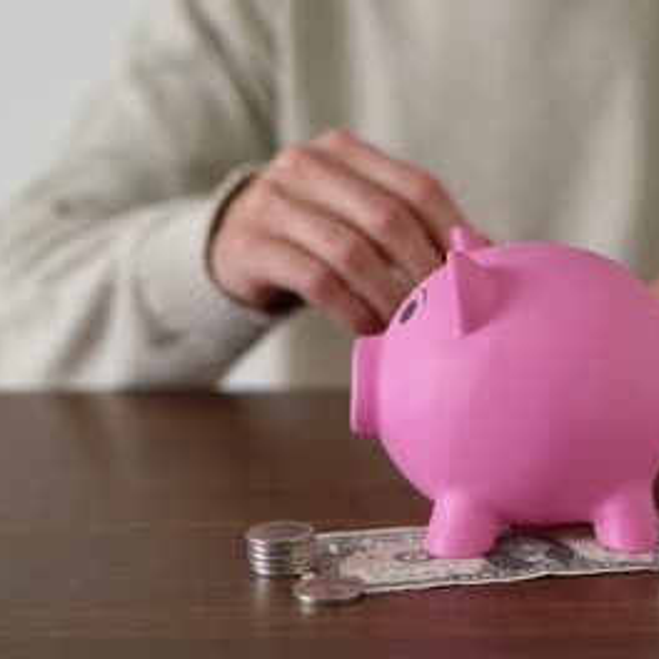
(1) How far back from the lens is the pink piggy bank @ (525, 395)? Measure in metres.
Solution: I'd say 0.635 metres.
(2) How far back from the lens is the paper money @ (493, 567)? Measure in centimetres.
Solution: Close to 65.0 centimetres.
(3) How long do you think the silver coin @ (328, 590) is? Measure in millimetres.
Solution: Looks like 23 millimetres.
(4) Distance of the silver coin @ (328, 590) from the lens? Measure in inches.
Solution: Somewhere near 24.6 inches.
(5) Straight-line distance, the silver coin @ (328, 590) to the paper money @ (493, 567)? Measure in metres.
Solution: Approximately 0.059 metres.
